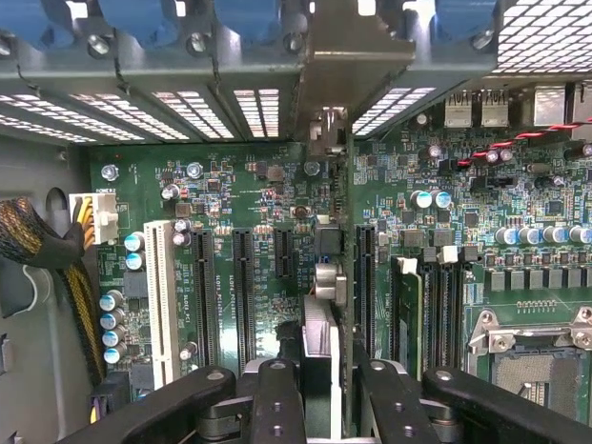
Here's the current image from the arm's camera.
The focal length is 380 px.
Camera distance of the spot at x=438, y=309? 0.196 m
Find the distance between the spot at x=34, y=348 and the spot at x=484, y=91. 0.226 m
What distance separates the spot at x=261, y=331 from the camera? 0.194 m
